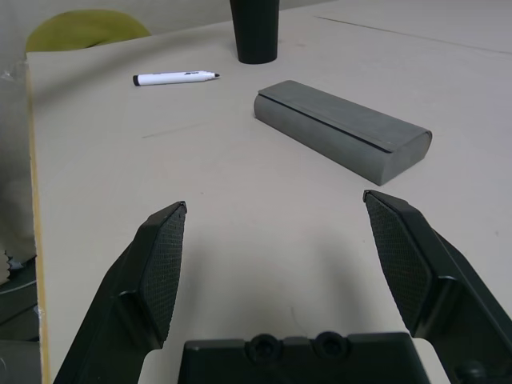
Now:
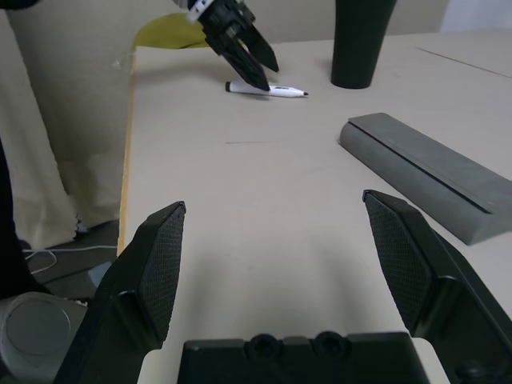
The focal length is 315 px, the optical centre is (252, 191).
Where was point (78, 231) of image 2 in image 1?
[11, 269]
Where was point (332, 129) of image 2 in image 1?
[246, 104]
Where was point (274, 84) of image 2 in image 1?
[183, 70]
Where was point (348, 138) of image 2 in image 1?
[261, 110]
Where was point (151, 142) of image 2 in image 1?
[59, 151]
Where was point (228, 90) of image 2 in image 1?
[137, 84]
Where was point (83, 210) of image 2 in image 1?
[12, 245]
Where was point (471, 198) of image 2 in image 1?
[373, 142]
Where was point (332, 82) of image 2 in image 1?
[240, 61]
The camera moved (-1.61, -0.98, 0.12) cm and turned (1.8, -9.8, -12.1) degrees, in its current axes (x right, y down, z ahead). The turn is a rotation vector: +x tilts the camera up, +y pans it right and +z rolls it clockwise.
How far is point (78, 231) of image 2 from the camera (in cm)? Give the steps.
Same point in image 1: (11, 269)
Lens distortion: small
Corrected for the turn = (11, 269) rotated by (-1.8, 9.8, 12.1) degrees = (76, 229)
Parallax in x = 76 − 78 = -2 px, too small to triangulate
Depth by eye ≈ 116.7 cm
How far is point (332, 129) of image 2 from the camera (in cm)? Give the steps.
Same point in image 1: (246, 104)
Lens distortion: small
Corrected for the turn = (246, 104) rotated by (-1.8, 9.8, 12.1) degrees = (317, 120)
Parallax in x = 317 − 332 = -15 px
Pixels from centre = 317 − 252 = 65 px
Depth = (focal length × move right − pixels from centre × move ahead) ÷ parallax = (315 × (-1.61) − 65 × 0.12) ÷ (-15) = (-507.15 − 7.8) ÷ (-15) = -514.95 ÷ (-15) = 34.3 cm
